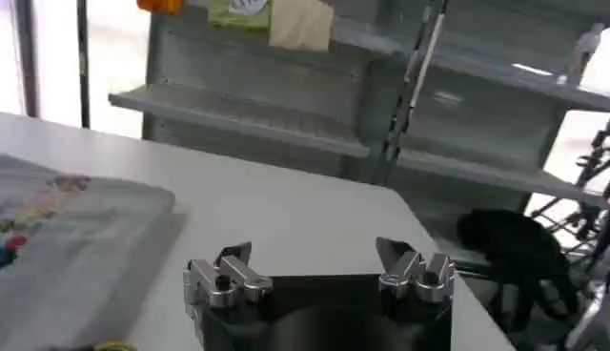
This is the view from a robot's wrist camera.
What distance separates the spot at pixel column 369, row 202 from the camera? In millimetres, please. approx. 525 millimetres
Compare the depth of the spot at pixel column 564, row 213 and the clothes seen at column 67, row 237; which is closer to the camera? the clothes seen at column 67, row 237
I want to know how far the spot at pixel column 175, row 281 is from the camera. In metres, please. approx. 0.265 metres
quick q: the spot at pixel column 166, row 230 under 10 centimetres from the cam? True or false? false
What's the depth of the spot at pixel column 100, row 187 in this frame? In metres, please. approx. 0.310 metres
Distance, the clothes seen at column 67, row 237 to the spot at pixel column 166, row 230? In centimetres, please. approx. 9.8 centimetres
